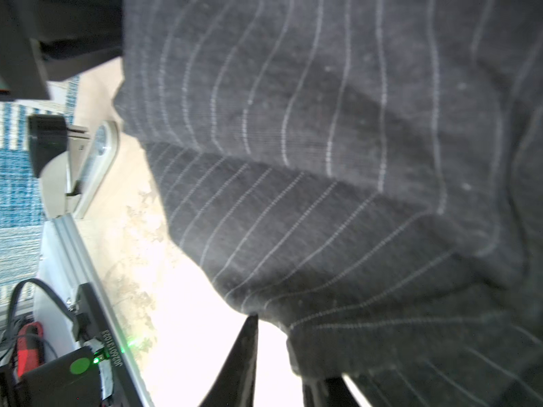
Camera distance of the spot at pixel (x=323, y=348)? Use a full sentence.
Answer: Along the camera's viewing axis, the spot at pixel (x=323, y=348) is 7.3 centimetres out.
I want to know how far the spot at pixel (x=92, y=33) is from the camera. Use a full sentence.
Answer: The range from the camera to the spot at pixel (x=92, y=33) is 9.5 centimetres.
Estimate how far from the lens the spot at pixel (x=130, y=289) is. Use a full sentence.
Answer: The camera sees the spot at pixel (x=130, y=289) at a depth of 23.7 centimetres.
What depth would a depth sensor at the camera report for the spot at pixel (x=146, y=199)? Use a full sentence.
Answer: The spot at pixel (x=146, y=199) is at a depth of 21.0 centimetres.
Between the spot at pixel (x=153, y=338) and the spot at pixel (x=204, y=354), which is nearer the lens? Use a full sentence.
Answer: Checking the spot at pixel (x=204, y=354) against the spot at pixel (x=153, y=338), the one with less depth is the spot at pixel (x=204, y=354).
What's the camera depth reading for the spot at pixel (x=25, y=331)? Use a full sentence.
Answer: Seen from the camera, the spot at pixel (x=25, y=331) lies at a depth of 44.4 centimetres.
